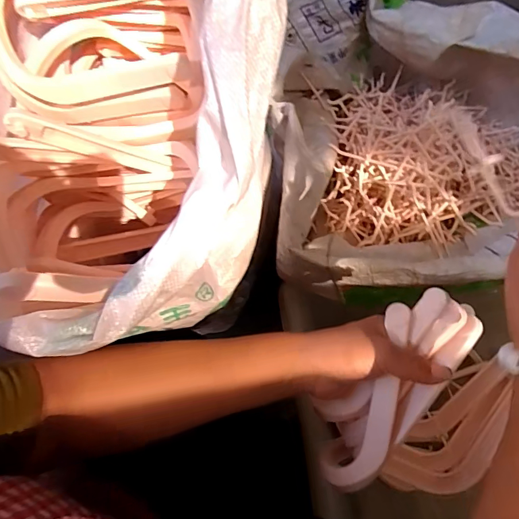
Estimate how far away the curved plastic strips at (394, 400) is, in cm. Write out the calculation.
Edges: (456, 301), (324, 476)
Physical size ≈ 20.1 cm
Apparent size = √((456 - 324)² + (476 - 301)²) = 219 px
Focal length ≈ 400 px
Depth = focal length · physical size / apparent size = 400 · 20.1 / 219 = 36.7 cm
